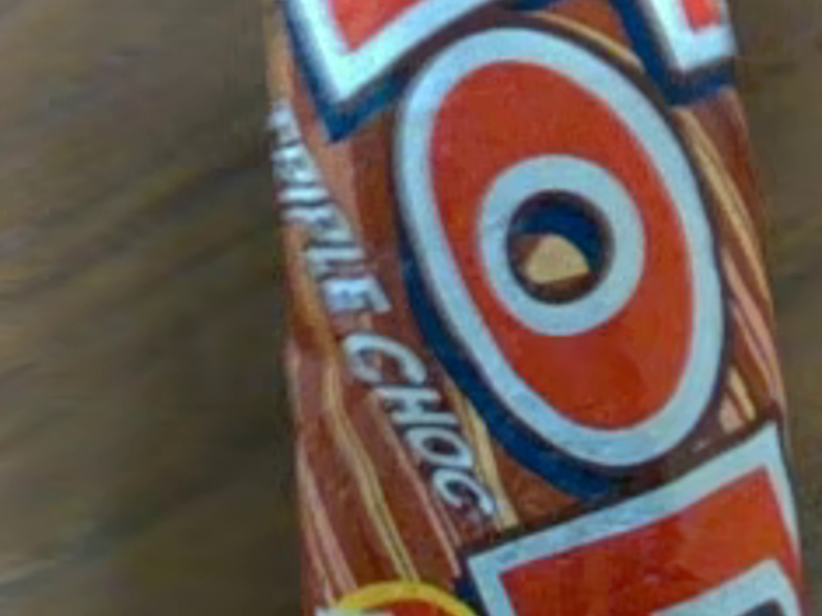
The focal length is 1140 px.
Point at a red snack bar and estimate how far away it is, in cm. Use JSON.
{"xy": [536, 372], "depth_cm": 8.1}
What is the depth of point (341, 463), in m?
0.084
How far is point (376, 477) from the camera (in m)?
0.083
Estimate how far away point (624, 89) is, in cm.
8.1
